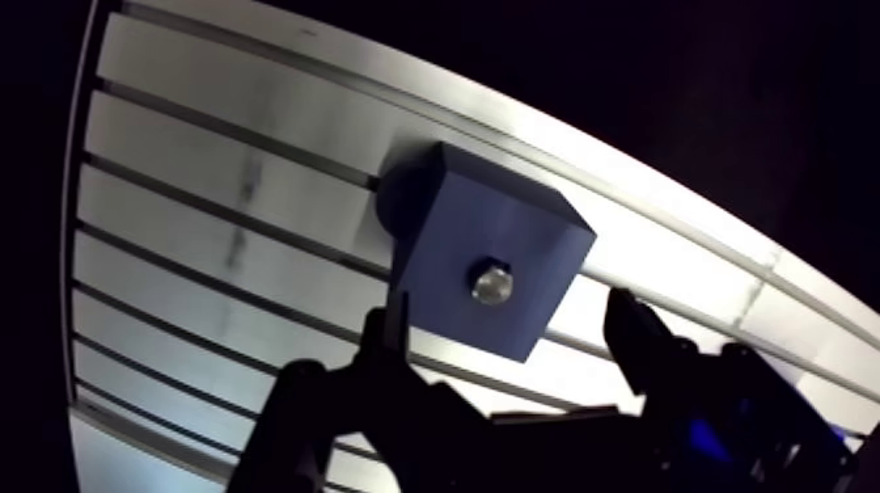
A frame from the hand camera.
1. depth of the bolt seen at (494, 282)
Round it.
0.22 meters.
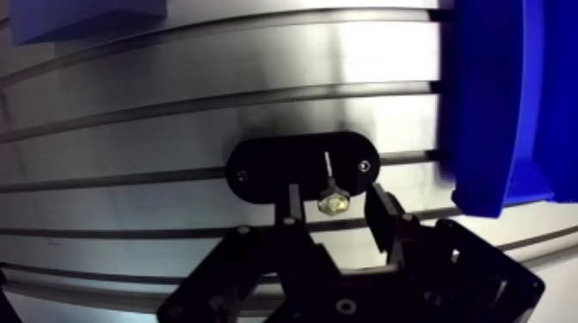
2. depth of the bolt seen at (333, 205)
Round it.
0.18 meters.
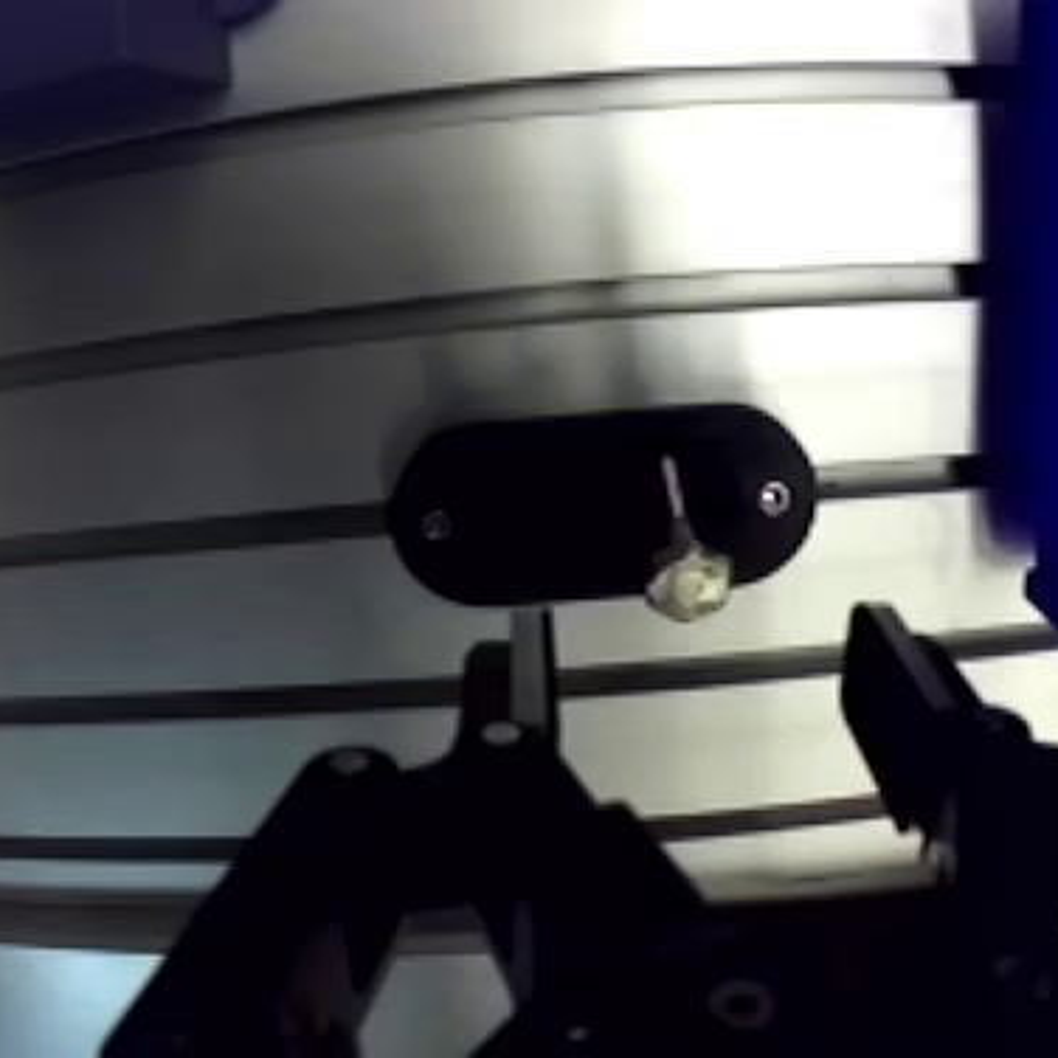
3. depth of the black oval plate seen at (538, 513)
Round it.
0.26 meters.
